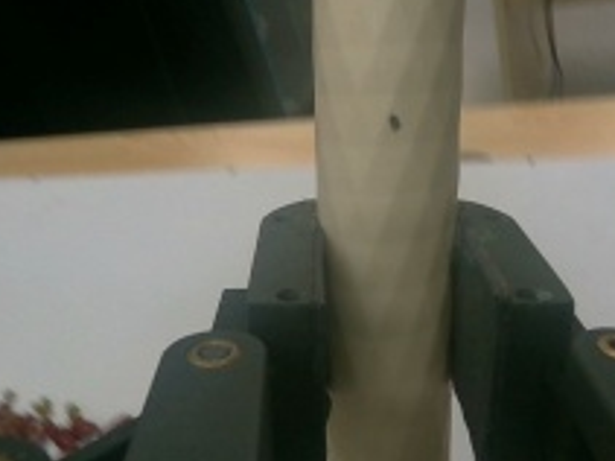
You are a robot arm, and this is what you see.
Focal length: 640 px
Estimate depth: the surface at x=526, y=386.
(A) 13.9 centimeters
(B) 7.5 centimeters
(B) 7.5 centimeters
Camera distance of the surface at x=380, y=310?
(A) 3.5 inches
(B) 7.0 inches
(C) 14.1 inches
(A) 3.5 inches
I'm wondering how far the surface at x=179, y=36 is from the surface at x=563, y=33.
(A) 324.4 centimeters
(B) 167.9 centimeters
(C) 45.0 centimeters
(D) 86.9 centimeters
(D) 86.9 centimeters
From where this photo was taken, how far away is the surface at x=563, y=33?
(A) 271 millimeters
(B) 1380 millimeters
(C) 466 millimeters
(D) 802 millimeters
(B) 1380 millimeters
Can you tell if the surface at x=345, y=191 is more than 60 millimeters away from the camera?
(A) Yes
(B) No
(A) Yes
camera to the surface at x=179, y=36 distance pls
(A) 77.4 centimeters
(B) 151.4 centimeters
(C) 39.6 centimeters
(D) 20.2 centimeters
(B) 151.4 centimeters
